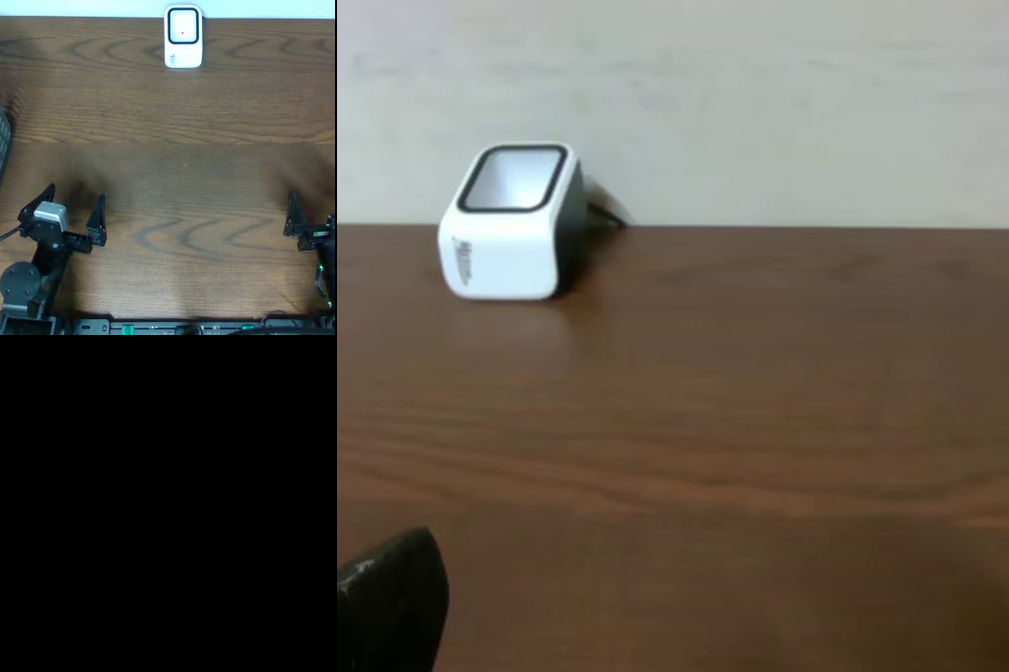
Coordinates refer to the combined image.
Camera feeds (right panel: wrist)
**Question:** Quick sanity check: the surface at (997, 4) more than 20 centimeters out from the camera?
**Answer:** yep

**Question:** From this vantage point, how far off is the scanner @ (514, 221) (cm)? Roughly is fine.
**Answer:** It's 50 centimeters away.

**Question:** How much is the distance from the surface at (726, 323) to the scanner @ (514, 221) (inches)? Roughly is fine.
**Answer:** Looks like 7 inches.

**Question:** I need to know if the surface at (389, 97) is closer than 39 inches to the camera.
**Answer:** yep

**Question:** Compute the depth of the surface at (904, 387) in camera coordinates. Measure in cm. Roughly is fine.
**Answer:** It's roughly 39 centimeters from the lens.

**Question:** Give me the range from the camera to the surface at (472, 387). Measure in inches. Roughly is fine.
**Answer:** Roughly 17 inches from the viewpoint.

